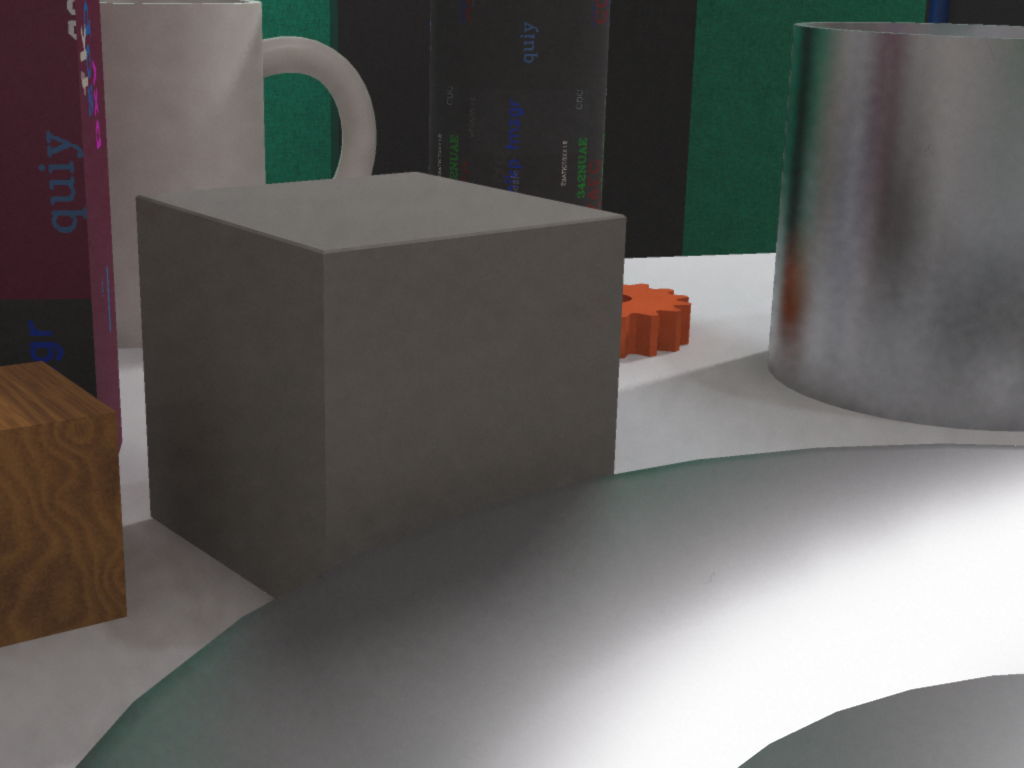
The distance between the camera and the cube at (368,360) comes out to 21 centimeters.
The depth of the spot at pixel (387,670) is 17 centimeters.
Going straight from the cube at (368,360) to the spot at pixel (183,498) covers 6 centimeters.
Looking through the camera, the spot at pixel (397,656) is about 18 centimeters away.
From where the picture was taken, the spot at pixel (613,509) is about 22 centimeters away.
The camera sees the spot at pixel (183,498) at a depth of 25 centimeters.
